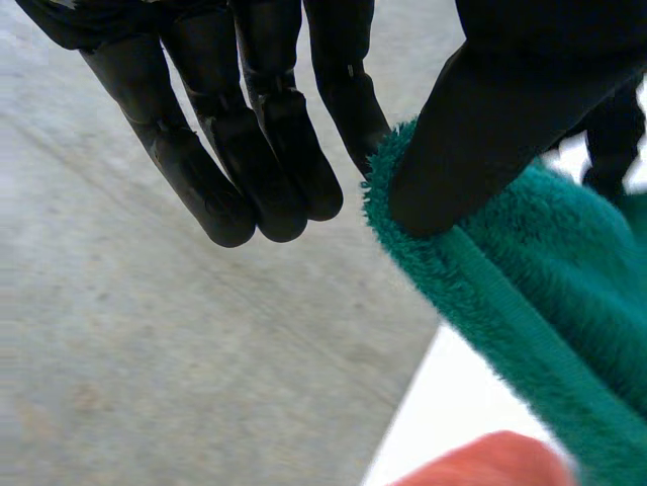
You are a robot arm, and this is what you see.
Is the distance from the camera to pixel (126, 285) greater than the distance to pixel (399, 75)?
no
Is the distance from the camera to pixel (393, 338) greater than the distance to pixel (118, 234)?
yes
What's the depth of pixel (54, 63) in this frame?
From where the picture was taken, pixel (54, 63) is about 24.9 in away.
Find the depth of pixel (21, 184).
In camera coordinates, pixel (21, 184) has a depth of 22.5 in.
